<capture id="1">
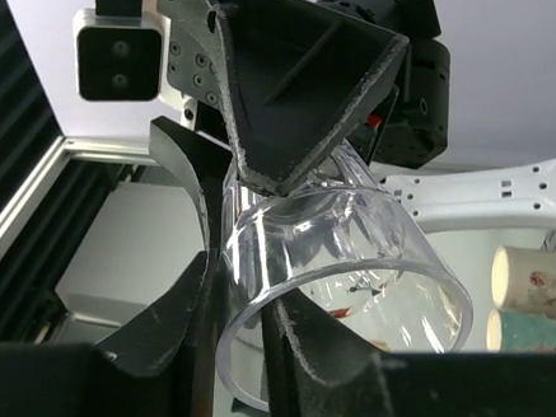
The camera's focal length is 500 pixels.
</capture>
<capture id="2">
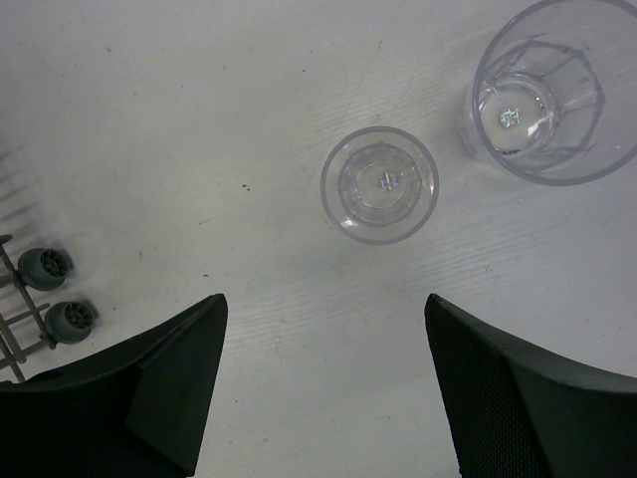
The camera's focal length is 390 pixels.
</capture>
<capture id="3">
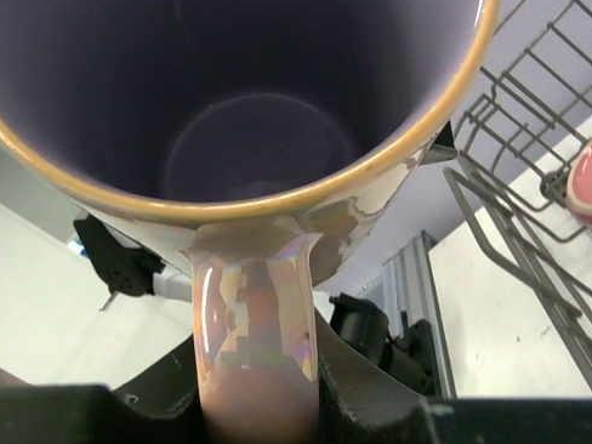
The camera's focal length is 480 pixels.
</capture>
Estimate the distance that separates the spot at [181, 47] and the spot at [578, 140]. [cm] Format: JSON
{"value_cm": 55}
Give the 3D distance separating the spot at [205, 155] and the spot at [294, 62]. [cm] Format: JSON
{"value_cm": 4}
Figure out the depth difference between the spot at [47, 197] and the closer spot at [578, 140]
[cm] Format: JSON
{"value_cm": 254}
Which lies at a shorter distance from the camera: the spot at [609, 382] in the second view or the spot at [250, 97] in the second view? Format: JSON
{"value": "spot at [609, 382] in the second view"}
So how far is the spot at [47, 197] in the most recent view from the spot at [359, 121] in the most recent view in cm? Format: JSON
{"value_cm": 340}
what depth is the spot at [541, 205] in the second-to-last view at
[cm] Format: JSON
{"value_cm": 27}
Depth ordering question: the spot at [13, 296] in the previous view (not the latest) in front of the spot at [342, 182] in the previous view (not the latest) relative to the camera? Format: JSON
{"value": false}
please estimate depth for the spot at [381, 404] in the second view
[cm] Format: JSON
{"value_cm": 31}
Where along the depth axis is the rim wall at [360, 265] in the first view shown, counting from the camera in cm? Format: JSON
{"value_cm": 11}
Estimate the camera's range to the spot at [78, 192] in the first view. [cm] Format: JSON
{"value_cm": 313}
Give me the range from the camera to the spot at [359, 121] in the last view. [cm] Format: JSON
{"value_cm": 13}
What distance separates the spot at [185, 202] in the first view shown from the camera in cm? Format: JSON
{"value_cm": 329}
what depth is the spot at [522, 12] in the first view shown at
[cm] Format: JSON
{"value_cm": 62}
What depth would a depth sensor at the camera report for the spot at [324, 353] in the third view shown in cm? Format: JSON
{"value_cm": 10}
